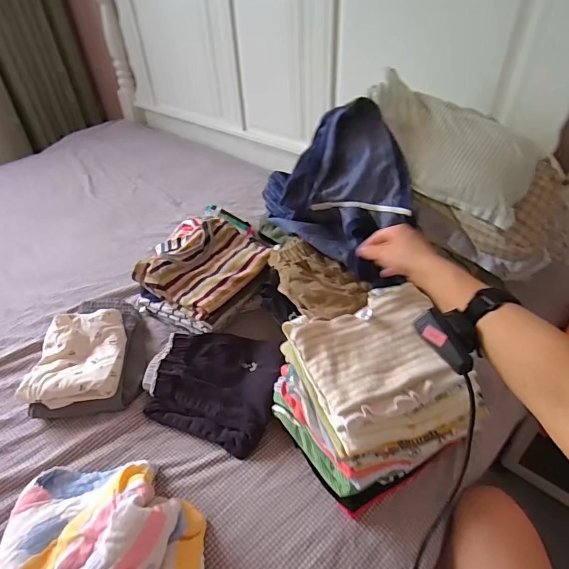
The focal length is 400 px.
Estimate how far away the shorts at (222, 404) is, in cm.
68.0
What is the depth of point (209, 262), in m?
0.787
